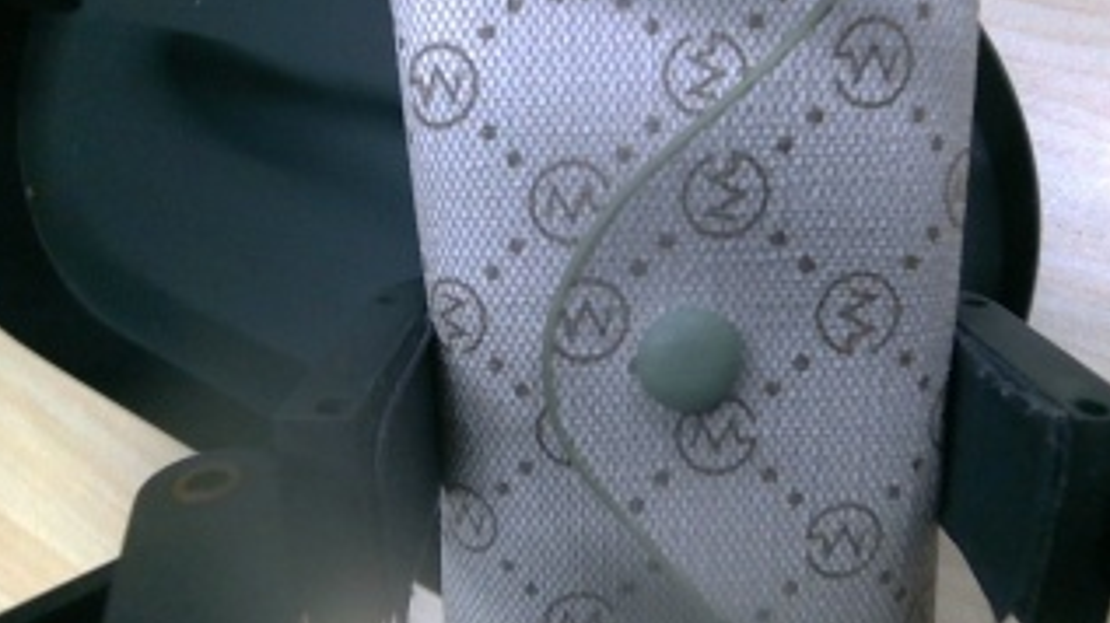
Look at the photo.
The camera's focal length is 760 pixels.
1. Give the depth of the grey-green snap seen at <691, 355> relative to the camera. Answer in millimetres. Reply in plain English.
The grey-green snap seen at <691, 355> sits 76 millimetres from the camera.
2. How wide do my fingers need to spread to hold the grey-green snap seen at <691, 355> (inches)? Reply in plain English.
The width across the grey-green snap seen at <691, 355> works out to 0.4 inches.
